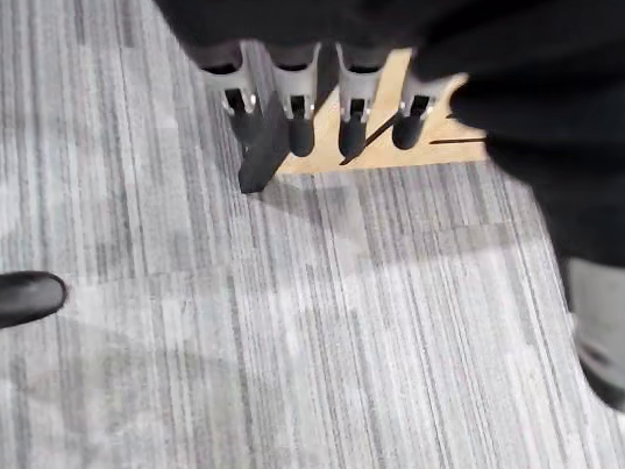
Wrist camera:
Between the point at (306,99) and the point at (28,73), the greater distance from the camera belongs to the point at (28,73).
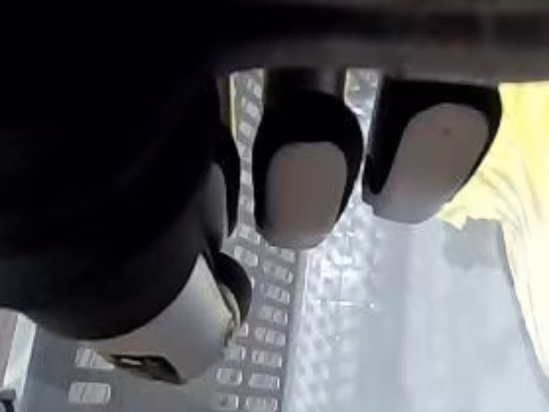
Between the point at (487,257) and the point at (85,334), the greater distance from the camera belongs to the point at (487,257).
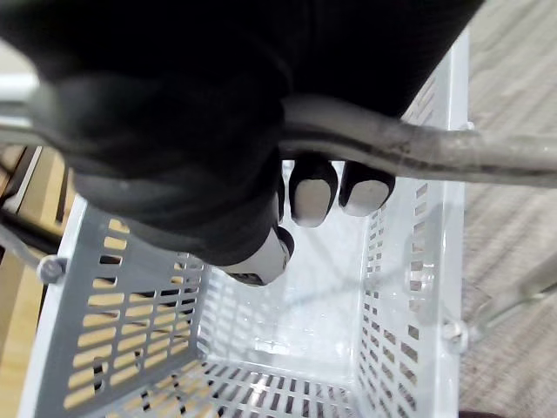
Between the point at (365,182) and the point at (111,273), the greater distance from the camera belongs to the point at (111,273).
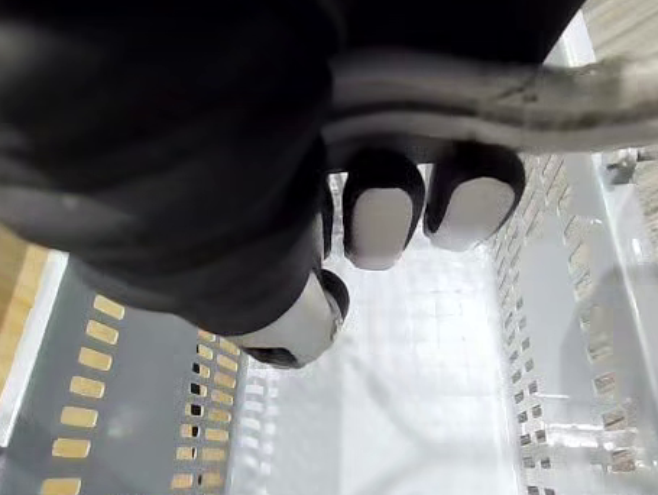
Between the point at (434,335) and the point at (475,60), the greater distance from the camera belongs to the point at (434,335).
